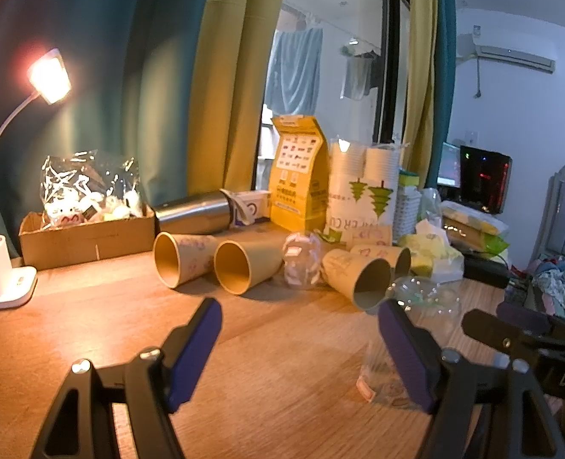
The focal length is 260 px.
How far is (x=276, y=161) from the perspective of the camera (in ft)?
2.07

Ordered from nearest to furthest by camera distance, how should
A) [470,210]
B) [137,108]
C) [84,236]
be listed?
1. [84,236]
2. [137,108]
3. [470,210]

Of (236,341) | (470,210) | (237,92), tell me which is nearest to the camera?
(236,341)

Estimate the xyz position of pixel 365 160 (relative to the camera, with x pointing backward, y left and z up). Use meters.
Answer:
(-0.504, -0.167, 0.141)

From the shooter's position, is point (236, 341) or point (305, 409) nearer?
point (305, 409)

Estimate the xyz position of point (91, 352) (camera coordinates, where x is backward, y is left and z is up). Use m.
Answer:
(-0.188, 0.193, -0.119)

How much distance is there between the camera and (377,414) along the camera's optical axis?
16.6 centimetres

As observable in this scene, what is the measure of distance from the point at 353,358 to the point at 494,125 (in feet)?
7.66

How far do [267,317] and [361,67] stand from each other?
2.24m

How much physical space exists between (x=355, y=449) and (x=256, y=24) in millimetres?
685

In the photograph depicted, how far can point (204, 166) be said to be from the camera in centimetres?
53.2

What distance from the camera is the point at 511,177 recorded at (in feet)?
4.79

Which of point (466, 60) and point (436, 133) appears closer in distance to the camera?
point (436, 133)

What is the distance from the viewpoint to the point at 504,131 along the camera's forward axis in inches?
57.03

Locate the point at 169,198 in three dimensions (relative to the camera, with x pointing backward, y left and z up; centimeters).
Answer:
(-50.1, 23.4, 6.4)

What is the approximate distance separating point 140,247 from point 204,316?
387 millimetres

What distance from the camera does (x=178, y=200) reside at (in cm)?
49.8

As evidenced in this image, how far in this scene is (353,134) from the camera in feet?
6.66

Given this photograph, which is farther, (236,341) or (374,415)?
(236,341)

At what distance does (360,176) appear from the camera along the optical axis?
505 millimetres

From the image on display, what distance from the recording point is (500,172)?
4.641ft

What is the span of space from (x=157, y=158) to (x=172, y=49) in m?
0.21

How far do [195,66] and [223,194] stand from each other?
280 millimetres
